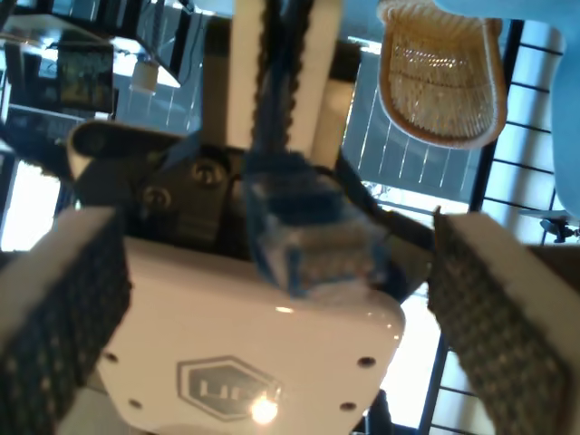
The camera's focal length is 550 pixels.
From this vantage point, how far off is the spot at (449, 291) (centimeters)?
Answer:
10.9 cm.
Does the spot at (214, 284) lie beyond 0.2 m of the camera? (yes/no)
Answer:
No.
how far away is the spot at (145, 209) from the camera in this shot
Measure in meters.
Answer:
0.135 m.
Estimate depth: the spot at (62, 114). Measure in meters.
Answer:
1.927 m.
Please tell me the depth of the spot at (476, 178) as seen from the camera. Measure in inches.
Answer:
88.4 in.
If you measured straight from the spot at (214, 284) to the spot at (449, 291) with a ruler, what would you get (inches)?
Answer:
2.0 in.
